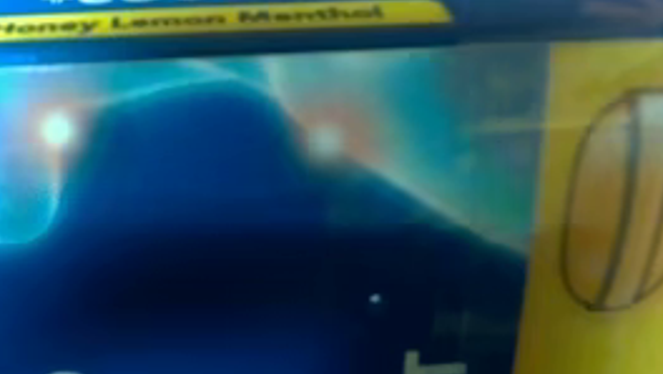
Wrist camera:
| point (327, 11) camera range | 5.7 centimeters |
| point (558, 181) distance from viewpoint | 5.6 centimeters |
| Distance (point (400, 209), point (558, 181)) | 1.0 centimeters |
| point (400, 209) depth estimate | 5.4 centimeters |
| distance camera to point (423, 330) | 5.7 centimeters |
| distance between point (538, 284) and point (234, 134) | 2.3 centimeters |
